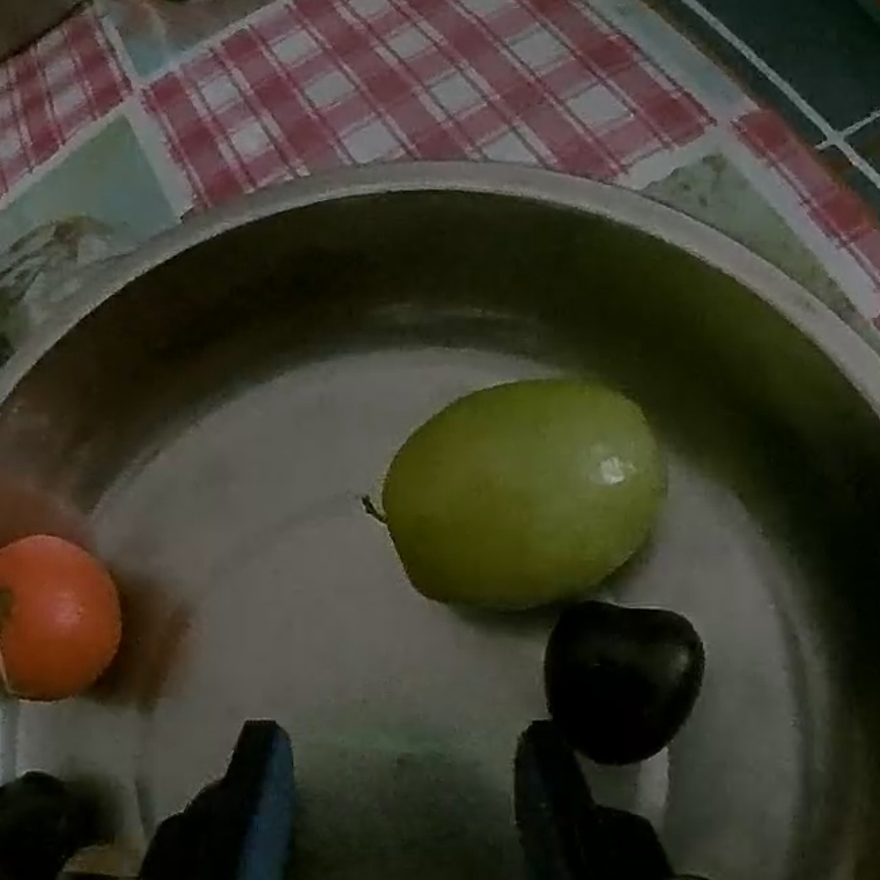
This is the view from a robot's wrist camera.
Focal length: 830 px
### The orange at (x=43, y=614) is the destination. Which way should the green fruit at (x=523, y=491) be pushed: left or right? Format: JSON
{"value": "left"}

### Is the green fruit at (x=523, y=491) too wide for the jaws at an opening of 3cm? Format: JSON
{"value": true}

